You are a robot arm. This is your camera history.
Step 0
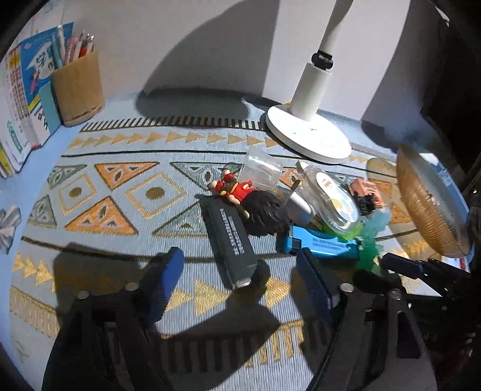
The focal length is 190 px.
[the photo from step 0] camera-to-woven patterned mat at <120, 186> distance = 16.0 centimetres
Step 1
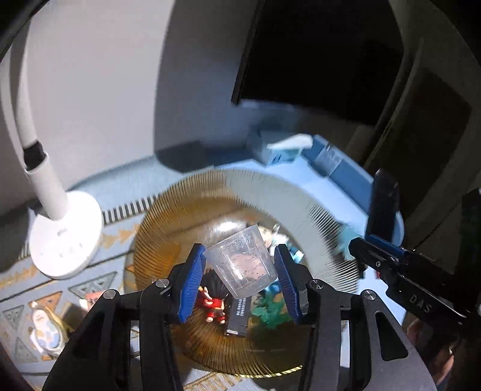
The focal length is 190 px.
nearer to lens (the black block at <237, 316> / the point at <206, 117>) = The black block at <237, 316>
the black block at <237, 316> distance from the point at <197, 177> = 18.3 centimetres
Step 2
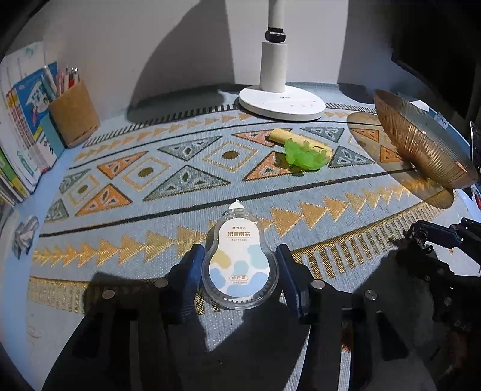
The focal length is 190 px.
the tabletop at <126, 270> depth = 11.9 centimetres
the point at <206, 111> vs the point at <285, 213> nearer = The point at <285, 213>
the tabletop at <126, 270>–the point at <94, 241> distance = 5.3 centimetres
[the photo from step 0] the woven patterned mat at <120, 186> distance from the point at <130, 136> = 9.3 centimetres
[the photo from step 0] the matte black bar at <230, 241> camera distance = 13.6 centimetres
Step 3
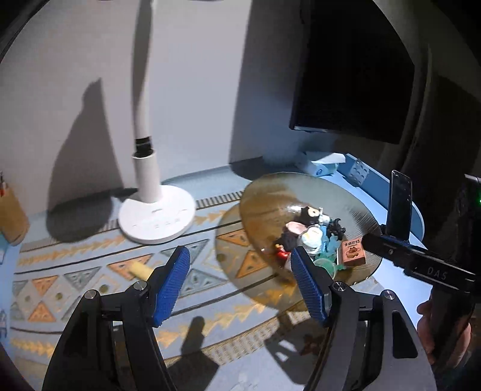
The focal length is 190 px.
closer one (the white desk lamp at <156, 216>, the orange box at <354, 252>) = The orange box
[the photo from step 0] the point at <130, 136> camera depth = 21.0 centimetres
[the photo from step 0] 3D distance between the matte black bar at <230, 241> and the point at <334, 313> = 9.1 centimetres
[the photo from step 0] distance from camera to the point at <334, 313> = 6.3 centimetres
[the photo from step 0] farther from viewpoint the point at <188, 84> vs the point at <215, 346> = The point at <188, 84>
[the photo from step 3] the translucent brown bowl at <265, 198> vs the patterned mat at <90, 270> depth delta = 15.1 centimetres
